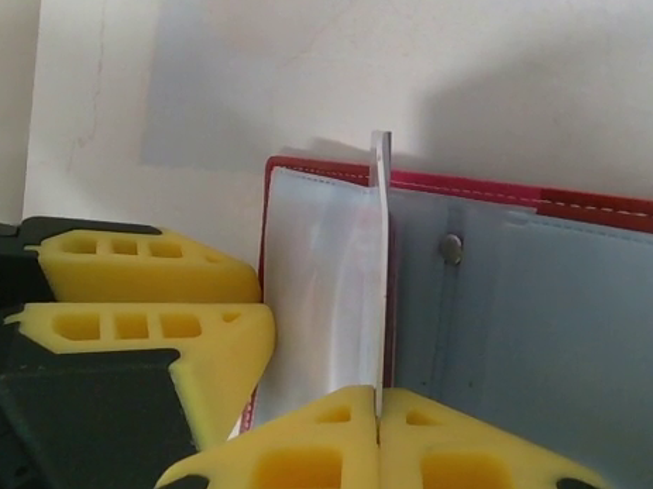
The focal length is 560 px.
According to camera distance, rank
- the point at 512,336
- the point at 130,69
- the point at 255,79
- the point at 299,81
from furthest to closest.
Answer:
the point at 130,69 → the point at 255,79 → the point at 299,81 → the point at 512,336

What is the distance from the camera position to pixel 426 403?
8.3 cm

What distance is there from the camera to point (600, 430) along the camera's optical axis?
0.313 ft

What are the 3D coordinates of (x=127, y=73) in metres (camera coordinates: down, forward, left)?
(-0.093, 0.306, 0.108)

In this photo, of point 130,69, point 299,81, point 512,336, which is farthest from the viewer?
point 130,69

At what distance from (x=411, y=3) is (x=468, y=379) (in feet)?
0.30

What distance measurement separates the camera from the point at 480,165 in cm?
11.9

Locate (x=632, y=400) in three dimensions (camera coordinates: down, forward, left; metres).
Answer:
(0.027, 0.091, -0.052)

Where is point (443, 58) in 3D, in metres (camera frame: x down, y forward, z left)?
(-0.044, 0.127, -0.028)

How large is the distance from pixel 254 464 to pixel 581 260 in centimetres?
6.7

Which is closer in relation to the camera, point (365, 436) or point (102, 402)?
point (365, 436)

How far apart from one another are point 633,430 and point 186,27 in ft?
0.75

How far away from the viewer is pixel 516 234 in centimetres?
10.9

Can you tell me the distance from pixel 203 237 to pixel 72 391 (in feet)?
0.37

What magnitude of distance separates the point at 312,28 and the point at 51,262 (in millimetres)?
101

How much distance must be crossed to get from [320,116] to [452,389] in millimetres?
88

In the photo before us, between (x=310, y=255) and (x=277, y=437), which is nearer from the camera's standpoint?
(x=277, y=437)

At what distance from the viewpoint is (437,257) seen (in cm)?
12.5

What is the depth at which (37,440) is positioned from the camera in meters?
0.12

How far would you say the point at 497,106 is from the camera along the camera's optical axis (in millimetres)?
115

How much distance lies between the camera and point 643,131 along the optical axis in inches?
3.59

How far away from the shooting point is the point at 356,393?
0.287 feet

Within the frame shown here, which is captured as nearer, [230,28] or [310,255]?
[310,255]
